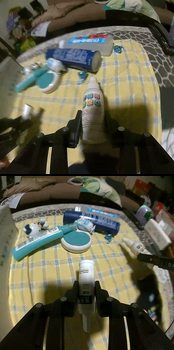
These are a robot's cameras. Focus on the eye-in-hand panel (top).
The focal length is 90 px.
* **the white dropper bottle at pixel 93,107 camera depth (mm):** 103
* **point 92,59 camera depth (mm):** 175
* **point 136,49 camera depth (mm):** 199
